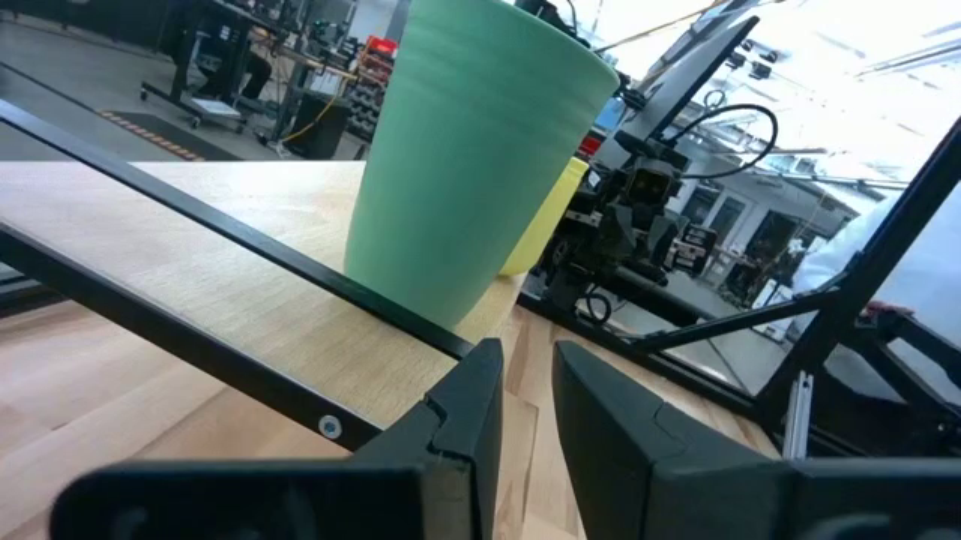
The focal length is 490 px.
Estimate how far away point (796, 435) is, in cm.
70.9
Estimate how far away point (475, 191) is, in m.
0.18
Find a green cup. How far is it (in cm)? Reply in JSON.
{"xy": [502, 89], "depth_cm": 16.4}
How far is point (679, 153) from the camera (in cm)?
59.3
